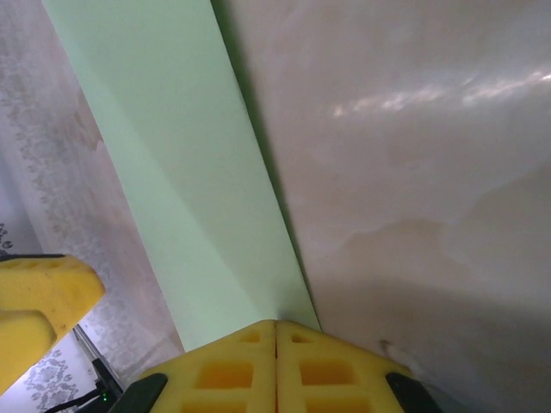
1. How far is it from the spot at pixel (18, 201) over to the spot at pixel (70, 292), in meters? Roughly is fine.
0.55 m.
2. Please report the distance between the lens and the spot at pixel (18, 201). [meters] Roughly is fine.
0.59 m.
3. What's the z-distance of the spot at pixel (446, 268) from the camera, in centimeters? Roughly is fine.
5 cm.
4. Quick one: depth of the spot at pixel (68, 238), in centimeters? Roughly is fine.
33 cm.
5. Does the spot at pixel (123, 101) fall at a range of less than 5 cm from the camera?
Nope.
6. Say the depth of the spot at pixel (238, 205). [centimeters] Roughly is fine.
9 cm.
